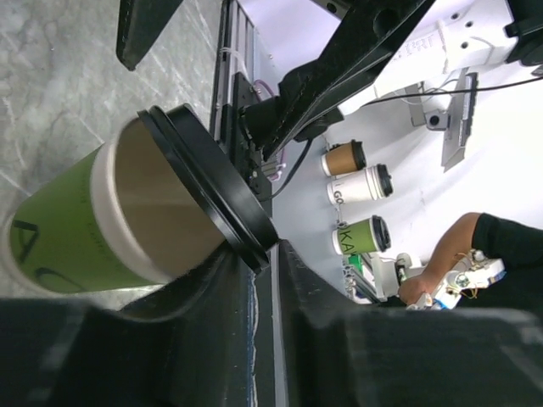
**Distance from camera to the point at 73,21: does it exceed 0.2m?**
yep

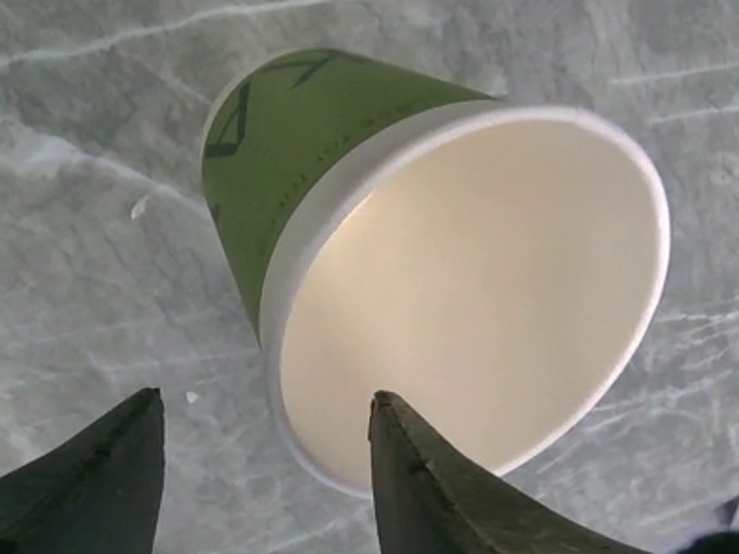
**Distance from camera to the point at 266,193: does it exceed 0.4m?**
nope

